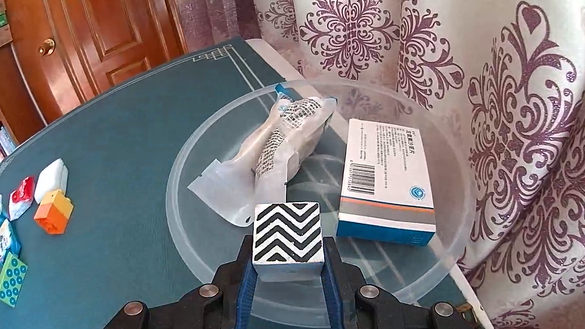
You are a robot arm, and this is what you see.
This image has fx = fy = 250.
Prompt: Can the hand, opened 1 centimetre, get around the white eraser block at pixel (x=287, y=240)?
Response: Nope.

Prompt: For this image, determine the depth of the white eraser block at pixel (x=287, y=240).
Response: About 10.3 centimetres.

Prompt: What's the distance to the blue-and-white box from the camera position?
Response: About 14.8 centimetres.

